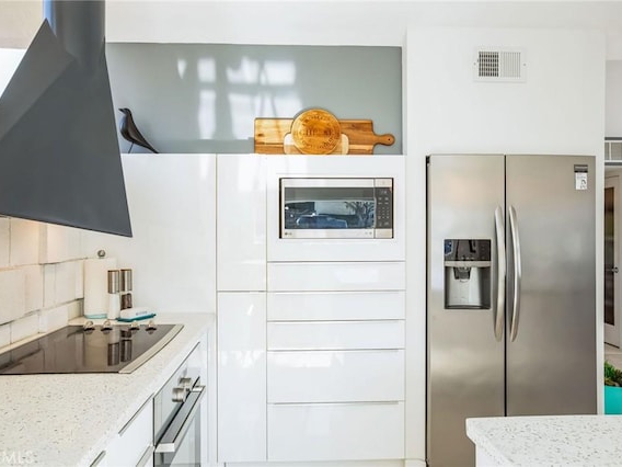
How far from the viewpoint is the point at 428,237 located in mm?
2443

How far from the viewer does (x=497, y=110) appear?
2.59m

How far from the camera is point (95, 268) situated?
229cm

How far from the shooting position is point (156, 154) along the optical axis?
258cm

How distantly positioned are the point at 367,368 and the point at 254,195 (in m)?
1.12

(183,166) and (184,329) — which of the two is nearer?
(184,329)

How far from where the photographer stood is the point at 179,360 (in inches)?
66.6

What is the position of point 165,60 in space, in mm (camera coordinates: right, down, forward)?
(-895, -1064, 2803)

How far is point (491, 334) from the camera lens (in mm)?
2383

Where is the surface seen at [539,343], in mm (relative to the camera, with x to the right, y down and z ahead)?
(1200, 578, 2389)

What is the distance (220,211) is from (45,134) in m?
1.21

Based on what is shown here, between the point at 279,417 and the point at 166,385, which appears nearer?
the point at 166,385

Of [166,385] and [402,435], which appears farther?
[402,435]

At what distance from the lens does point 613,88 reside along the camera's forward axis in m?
4.07

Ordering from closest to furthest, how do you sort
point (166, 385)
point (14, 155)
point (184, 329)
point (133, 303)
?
point (14, 155), point (166, 385), point (184, 329), point (133, 303)

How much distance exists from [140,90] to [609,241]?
5.16m

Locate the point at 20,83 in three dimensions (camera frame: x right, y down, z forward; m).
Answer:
(-0.80, -0.41, 1.25)

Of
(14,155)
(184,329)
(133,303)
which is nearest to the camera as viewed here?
(14,155)

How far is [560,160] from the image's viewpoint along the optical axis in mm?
2404

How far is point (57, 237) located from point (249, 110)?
1.35 metres

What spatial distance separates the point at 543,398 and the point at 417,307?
31.4 inches

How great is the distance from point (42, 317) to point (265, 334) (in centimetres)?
105

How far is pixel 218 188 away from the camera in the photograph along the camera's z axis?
2.44m
